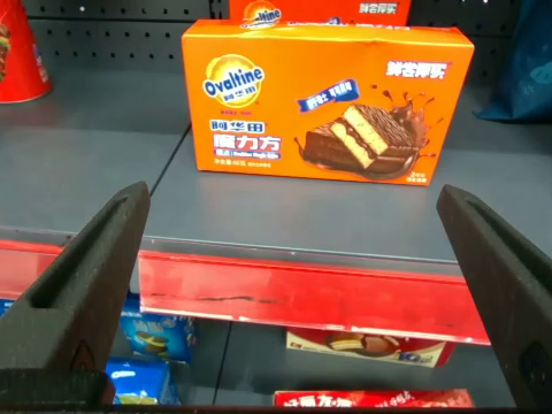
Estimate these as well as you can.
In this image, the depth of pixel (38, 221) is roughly 24.0 cm.
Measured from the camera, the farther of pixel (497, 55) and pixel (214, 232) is pixel (497, 55).
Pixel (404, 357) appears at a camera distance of 59.0 cm.
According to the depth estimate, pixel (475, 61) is 40.3 cm from the camera.
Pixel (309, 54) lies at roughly 21.9 cm from the camera.
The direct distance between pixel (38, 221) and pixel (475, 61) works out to 43.3 cm.
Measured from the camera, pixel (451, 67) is 21.7 cm away.
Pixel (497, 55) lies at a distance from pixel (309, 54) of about 28.5 cm.
